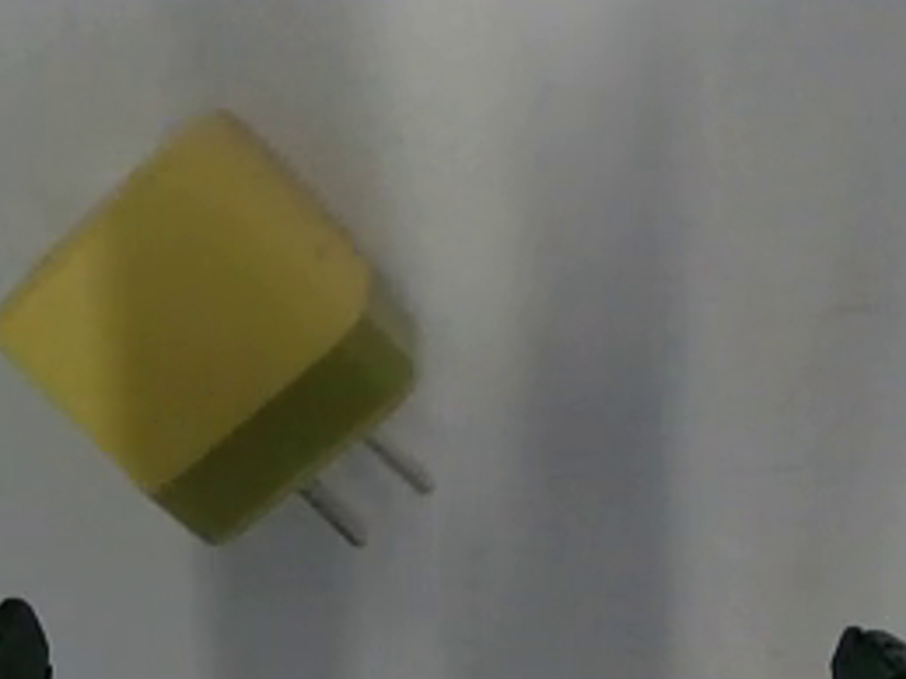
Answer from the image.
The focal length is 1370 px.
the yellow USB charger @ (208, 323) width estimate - 4.4 cm
